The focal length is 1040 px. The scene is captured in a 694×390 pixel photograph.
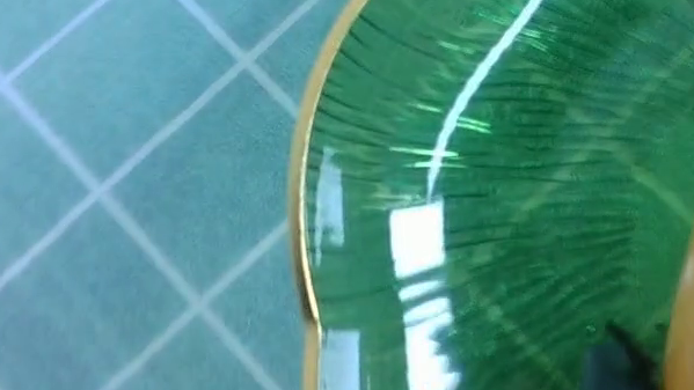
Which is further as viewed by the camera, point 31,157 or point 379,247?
point 31,157

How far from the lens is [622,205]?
0.244 metres

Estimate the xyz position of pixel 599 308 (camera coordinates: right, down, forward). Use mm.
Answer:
(58, 26, 237)

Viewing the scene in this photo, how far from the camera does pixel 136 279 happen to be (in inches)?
10.71

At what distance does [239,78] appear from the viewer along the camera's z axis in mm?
281

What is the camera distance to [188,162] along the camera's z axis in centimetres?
27.7

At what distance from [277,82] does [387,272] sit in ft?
0.243

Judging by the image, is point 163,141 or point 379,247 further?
point 163,141

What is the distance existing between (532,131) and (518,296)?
0.131ft

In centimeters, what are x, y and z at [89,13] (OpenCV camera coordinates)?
(-7.0, -5.0, 29.9)

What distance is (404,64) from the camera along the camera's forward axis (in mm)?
234

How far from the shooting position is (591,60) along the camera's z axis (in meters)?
0.250

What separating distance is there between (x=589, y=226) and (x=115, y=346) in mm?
120

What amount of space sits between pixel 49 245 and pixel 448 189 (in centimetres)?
10.9

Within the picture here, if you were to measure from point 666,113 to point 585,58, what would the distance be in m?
0.024

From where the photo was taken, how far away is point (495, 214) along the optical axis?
0.240 metres

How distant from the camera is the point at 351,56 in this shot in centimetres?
22.8

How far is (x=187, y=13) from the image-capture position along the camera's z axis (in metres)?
0.291

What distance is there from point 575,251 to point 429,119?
1.83 inches

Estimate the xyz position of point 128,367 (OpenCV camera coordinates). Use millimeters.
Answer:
(-52, 42, 266)

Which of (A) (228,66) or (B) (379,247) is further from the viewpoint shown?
(A) (228,66)
